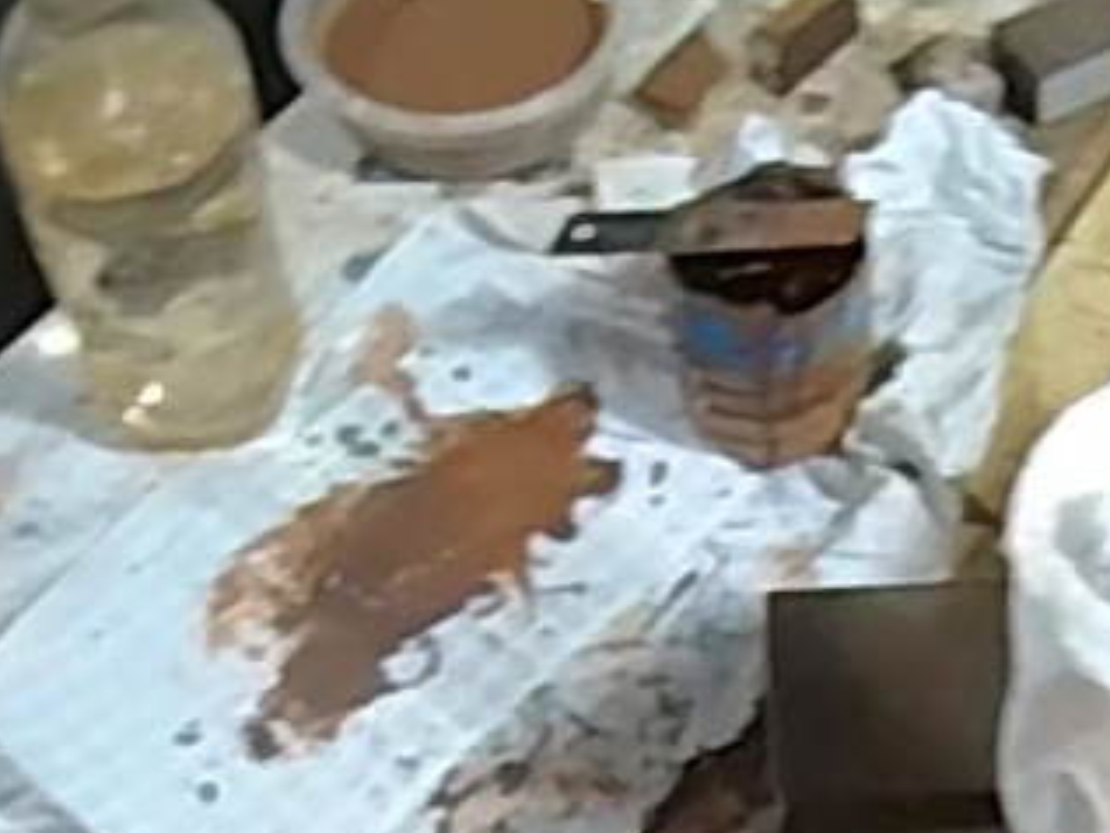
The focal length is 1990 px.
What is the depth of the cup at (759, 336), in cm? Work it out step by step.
Edge pixels: (767, 163), (767, 470)
True span ≈ 10.1 cm
Apparent span = 470 − 163 = 307 px
Depth = focal length × true span ÷ apparent span = 1990 × 10.1 ÷ 307 = 65.5 cm
